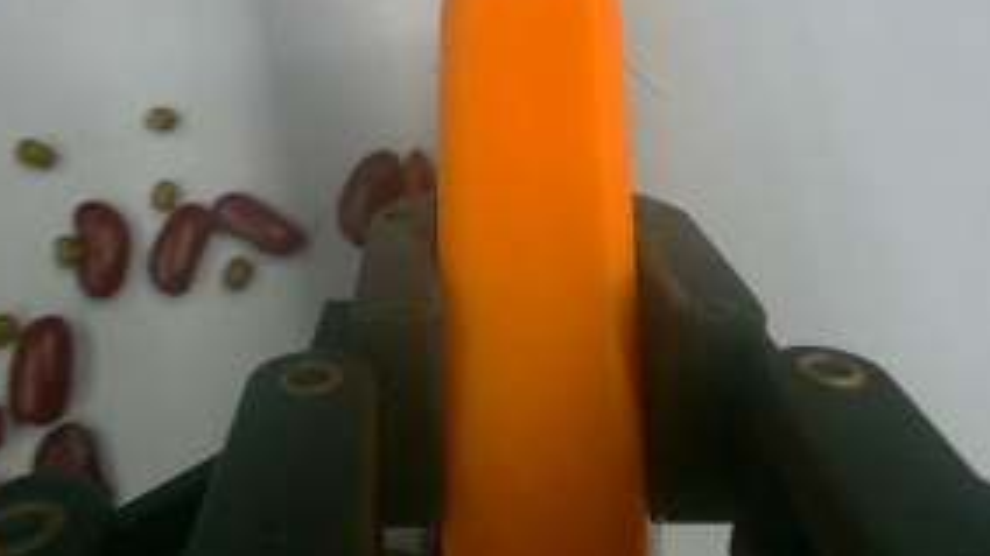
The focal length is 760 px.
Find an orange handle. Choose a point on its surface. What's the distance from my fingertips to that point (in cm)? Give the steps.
Where the fingertips would meet: at (527, 313), depth ≈ 11.2 cm
Orange handle: at (543, 498), depth ≈ 7.5 cm
Ahead = object depth − fingertip depth = 7.5 − 11.2 = -3.7 cm
Right of the fingertips ≈ -0.1 cm
Down from the fingertips ≈ 1.6 cm
Total distance = √(ahead² + right² + down²) = √((-3.7)² + (-0.1)² + 1.6²) = 4.0 cm
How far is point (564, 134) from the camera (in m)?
0.07
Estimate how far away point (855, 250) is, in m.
0.17
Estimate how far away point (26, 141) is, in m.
0.12
